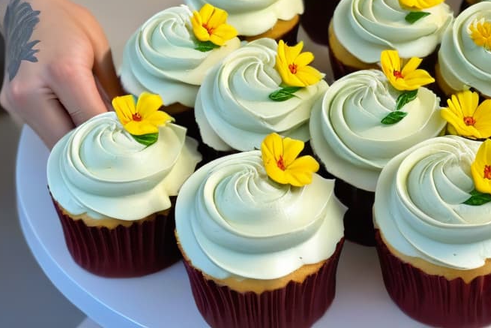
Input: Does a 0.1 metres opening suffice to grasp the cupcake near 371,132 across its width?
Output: Yes.
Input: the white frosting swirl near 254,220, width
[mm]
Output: Approx. 72 millimetres.
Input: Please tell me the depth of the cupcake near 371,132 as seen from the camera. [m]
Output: Approx. 0.571 metres.
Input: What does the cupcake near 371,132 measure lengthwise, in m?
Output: Approx. 0.086 metres.
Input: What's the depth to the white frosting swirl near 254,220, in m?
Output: Approx. 0.529 metres.
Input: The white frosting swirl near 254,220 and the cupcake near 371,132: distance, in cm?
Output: Approx. 7.4 centimetres.
